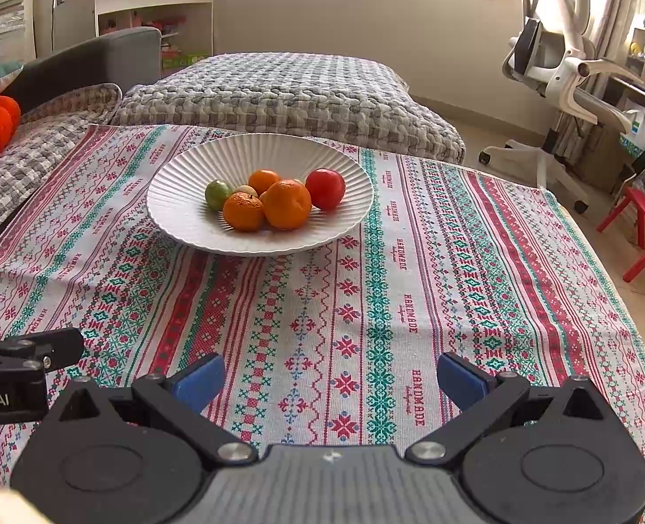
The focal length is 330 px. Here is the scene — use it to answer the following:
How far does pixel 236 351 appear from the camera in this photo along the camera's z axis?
20.7 cm

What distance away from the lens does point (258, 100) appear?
0.448m

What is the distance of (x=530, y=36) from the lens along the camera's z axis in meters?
0.819

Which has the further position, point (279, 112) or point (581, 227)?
point (581, 227)

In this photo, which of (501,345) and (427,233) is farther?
(427,233)

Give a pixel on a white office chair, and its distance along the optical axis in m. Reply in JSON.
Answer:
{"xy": [554, 90], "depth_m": 0.785}

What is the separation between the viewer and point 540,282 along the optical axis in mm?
284

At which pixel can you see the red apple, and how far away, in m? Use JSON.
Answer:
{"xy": [327, 188], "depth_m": 0.282}

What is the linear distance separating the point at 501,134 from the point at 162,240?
83.21 inches

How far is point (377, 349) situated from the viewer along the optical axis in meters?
0.217

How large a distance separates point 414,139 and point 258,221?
30.9 cm

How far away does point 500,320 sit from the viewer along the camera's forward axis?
0.791 ft

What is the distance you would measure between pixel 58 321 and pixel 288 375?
0.645ft

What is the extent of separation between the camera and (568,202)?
113.7cm

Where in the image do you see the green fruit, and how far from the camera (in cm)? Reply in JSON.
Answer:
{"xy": [218, 195], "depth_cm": 28.3}

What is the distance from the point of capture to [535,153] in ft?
3.838

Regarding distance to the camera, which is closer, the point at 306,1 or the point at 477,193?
the point at 477,193

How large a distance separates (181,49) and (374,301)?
2.039 metres

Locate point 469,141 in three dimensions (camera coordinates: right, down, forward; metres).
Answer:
(0.761, -0.638, 1.512)

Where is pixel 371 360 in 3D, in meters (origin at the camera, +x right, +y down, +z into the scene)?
(0.033, 0.065, 0.211)
